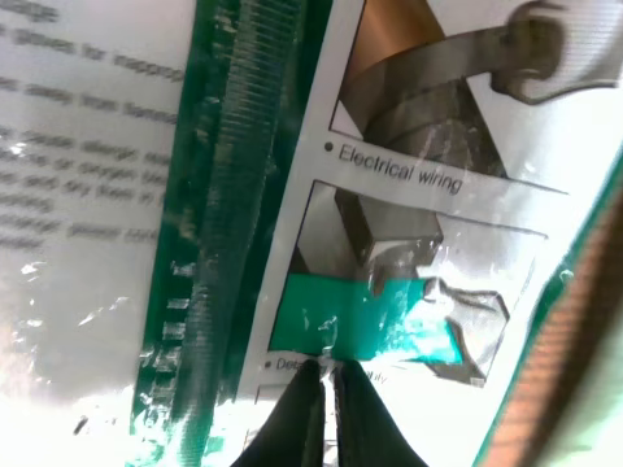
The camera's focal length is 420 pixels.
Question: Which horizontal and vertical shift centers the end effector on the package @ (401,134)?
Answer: 0.015 m right and 0.055 m up to line up with the package @ (401,134).

